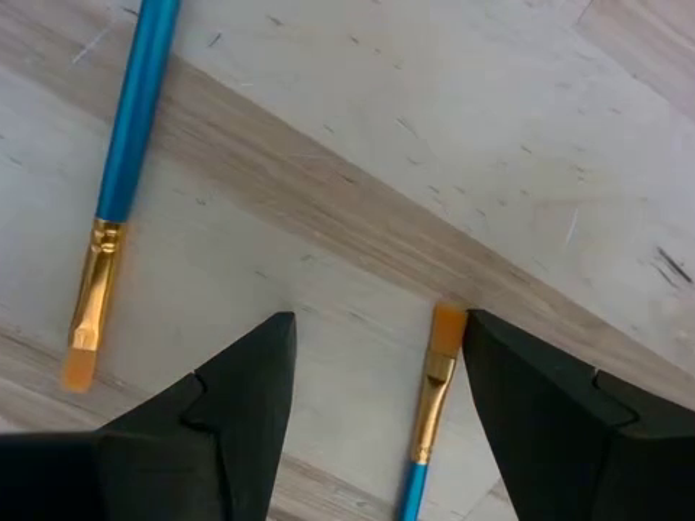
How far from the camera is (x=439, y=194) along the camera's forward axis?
0.095 meters

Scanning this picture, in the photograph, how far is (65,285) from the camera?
0.326 feet

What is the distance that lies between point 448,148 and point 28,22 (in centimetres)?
7.9

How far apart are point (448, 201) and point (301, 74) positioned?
0.123ft

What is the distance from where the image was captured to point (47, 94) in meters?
0.086

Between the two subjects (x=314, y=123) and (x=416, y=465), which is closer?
(x=314, y=123)

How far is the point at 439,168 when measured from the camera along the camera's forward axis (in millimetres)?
93

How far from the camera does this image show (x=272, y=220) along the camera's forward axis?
3.77 inches

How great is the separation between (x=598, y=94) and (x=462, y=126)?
0.026m

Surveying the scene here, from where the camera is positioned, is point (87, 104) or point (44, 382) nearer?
point (87, 104)

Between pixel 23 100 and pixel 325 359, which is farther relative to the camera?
pixel 325 359

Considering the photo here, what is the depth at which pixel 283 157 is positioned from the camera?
9.1 cm

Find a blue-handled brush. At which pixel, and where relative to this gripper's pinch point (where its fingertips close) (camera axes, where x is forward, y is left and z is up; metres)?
(430, 408), offset (0.003, -0.010, -0.018)

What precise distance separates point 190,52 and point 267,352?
0.182 ft

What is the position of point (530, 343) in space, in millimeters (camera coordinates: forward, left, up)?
(87, -34, -15)

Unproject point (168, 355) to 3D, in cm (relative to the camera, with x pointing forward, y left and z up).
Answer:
(10.6, 4.0, -2.1)

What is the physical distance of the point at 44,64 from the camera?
0.276 feet

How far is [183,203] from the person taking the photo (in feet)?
0.308
